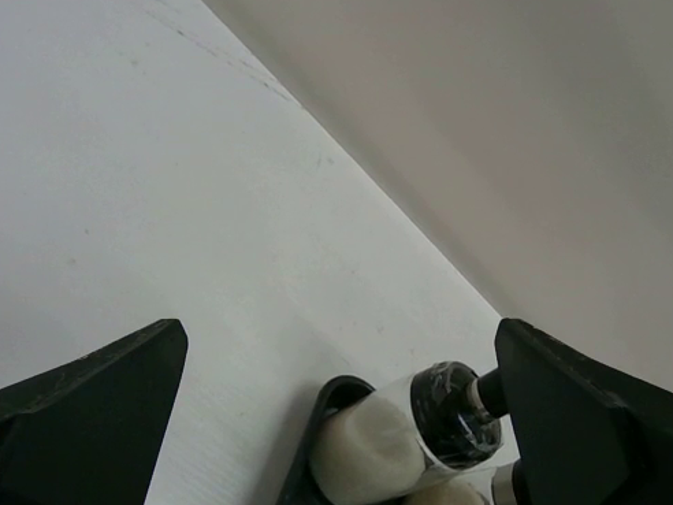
Question: Depth estimate for the surface at <220, 327>, please.
A: 60.2 centimeters
B: 34.4 centimeters
C: 105.1 centimeters
Answer: B

Question: In this picture, how far from the camera is the black-capped bottle at <400, 435>?
A: 14.6 centimeters
B: 7.3 centimeters
C: 29.2 centimeters
Answer: C

Question: So how far away from us is the surface at <431, 197> in this picture?
A: 65.5 centimeters
B: 99.7 centimeters
Answer: A

